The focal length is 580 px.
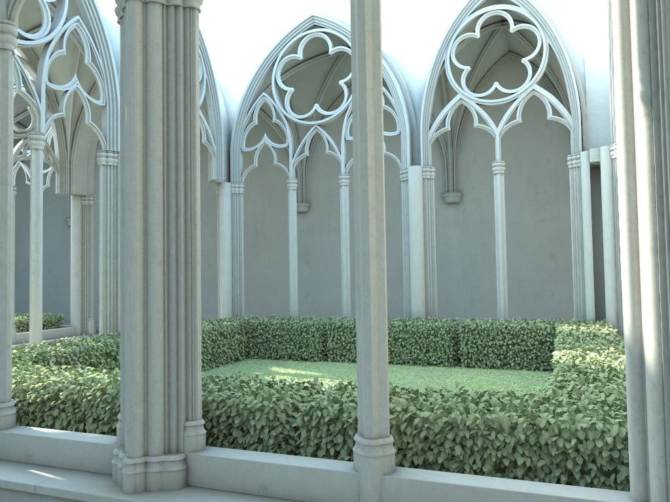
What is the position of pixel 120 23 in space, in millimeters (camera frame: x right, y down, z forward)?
(-1645, -1745, 4454)

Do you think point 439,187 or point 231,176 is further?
point 439,187

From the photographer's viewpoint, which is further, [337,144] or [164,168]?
[337,144]

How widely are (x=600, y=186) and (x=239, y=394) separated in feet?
29.9

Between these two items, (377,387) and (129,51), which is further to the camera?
(129,51)

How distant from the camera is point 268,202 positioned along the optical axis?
18.3 meters

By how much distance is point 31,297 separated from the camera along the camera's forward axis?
8.68 metres

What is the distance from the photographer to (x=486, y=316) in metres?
15.7

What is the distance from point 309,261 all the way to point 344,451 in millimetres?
13678

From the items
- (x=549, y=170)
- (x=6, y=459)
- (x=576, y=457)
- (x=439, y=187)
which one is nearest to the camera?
(x=576, y=457)

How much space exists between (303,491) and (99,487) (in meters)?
1.49

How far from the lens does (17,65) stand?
27.8ft

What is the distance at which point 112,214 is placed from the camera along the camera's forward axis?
33.3 feet

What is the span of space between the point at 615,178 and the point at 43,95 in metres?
9.59

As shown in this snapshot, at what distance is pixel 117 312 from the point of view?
10104 millimetres

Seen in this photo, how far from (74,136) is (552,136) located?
41.0 ft

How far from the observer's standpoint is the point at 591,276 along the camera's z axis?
1070 centimetres

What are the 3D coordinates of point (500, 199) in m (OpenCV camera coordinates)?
(3.31, -1.03, 11.59)

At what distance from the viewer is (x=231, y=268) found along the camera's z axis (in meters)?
13.7

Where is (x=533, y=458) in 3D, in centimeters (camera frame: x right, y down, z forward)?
(125, 131, 366)

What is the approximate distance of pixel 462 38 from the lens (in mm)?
12044

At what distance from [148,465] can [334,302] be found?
43.9ft

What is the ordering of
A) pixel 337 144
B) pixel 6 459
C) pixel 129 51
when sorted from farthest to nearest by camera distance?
pixel 337 144 → pixel 6 459 → pixel 129 51
